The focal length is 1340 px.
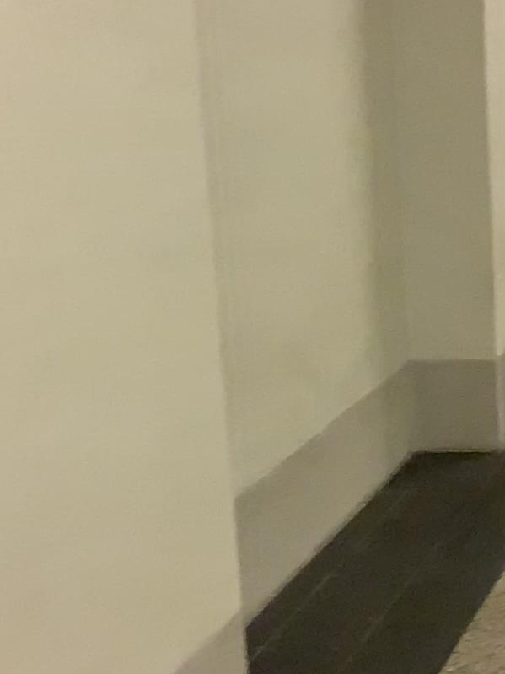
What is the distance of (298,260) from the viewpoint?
10.9 feet

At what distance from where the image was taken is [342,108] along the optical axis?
3.57m

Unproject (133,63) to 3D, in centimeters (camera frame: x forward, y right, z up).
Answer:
(203, -18, 41)

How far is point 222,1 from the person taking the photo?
2.90m

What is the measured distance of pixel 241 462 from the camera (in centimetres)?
302

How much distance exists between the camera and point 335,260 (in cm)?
356

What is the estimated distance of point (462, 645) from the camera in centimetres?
285

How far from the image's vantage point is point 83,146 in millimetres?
1907

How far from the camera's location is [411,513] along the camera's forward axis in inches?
143

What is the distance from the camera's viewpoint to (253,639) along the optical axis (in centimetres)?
294

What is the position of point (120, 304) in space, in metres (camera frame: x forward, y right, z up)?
(2.03, -0.20, 0.05)
